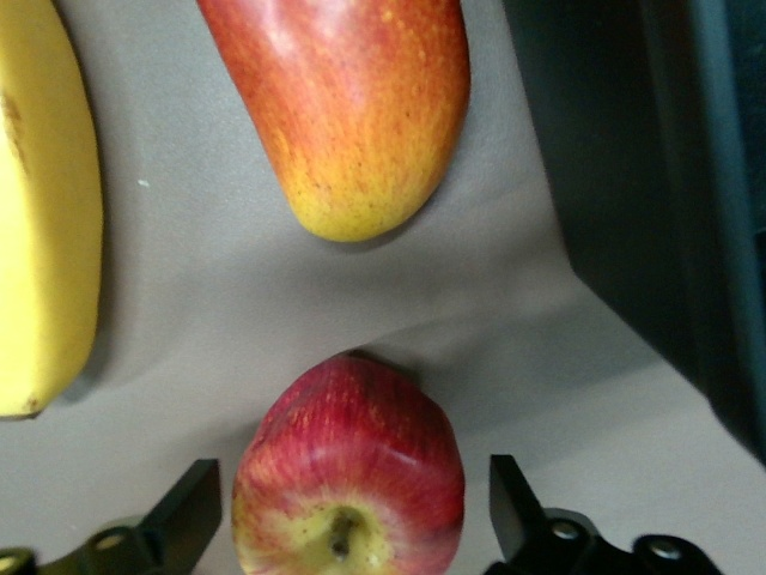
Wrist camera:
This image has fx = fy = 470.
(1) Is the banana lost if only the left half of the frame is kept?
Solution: no
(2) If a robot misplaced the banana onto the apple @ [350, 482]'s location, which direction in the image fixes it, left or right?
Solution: left
